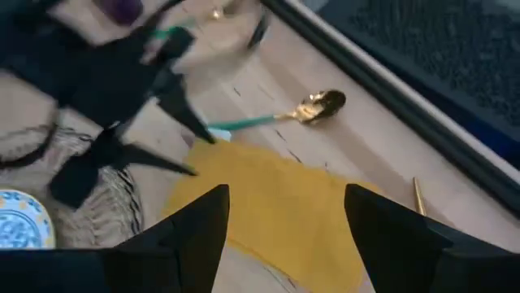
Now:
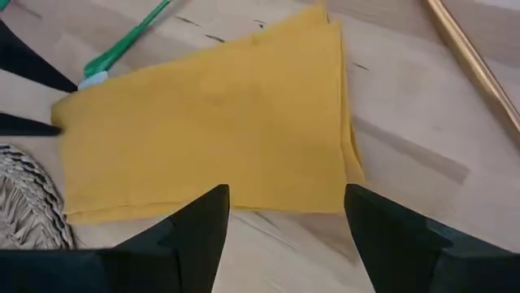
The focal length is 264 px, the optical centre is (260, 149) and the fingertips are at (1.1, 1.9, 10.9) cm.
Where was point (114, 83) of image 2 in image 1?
[231, 147]
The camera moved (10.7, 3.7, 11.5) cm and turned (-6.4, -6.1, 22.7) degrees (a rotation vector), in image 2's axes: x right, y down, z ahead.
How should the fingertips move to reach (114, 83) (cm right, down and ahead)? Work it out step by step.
Match in image 1: (231, 147)
Lens distortion: small
Corrected for the turn = (231, 147) rotated by (6.4, 6.1, -22.7) degrees = (254, 124)
Disparity in x = 254 - 114 = 140 px
Pixels from centre = 254 - 260 = -6 px
Depth = (focal length · move right - pixels from centre · move ahead) / disparity = (264 · 10.7 - (-6) · 11.5) / 140 = (2824.8 - (-69)) / 140 = 2893.8 / 140 = 20.7 cm
Right of the camera = (x - centre x) · depth / focal length = (114 - 260) · 20.7 / 264 = -11.4 cm
Down from the camera = (y - centre y) · depth / focal length = (83 - 149) · 20.7 / 264 = -5.2 cm
From the fingertips = (right, down, depth) - fingertips = (-11.4, -5.2, 20.7) - (1.1, 1.9, 10.9) = (-12.5, -7.1, 9.8) cm
Between the fingers? no
